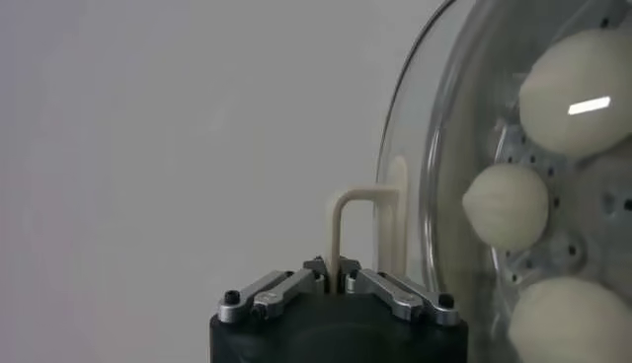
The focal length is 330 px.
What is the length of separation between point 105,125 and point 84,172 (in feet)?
0.261

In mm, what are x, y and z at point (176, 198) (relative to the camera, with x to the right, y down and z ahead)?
(-220, 25, 505)

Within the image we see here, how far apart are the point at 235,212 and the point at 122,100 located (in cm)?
25.1

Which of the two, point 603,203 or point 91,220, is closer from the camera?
point 603,203

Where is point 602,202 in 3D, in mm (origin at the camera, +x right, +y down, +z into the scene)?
(185, 13, 208)

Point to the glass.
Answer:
(415, 149)

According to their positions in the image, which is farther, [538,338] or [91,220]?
[91,220]

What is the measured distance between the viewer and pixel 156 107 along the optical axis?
0.509 m

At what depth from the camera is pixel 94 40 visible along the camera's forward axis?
1.662ft

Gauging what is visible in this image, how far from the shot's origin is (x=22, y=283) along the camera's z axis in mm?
503

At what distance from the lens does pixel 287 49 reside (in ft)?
1.668

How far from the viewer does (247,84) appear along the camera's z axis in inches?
20.04

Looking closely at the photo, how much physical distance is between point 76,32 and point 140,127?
18.1cm

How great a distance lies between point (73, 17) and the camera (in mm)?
506

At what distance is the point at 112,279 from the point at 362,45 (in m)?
0.537

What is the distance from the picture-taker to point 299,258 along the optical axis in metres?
0.507

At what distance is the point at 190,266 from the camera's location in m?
0.500

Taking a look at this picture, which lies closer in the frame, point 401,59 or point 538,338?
point 538,338
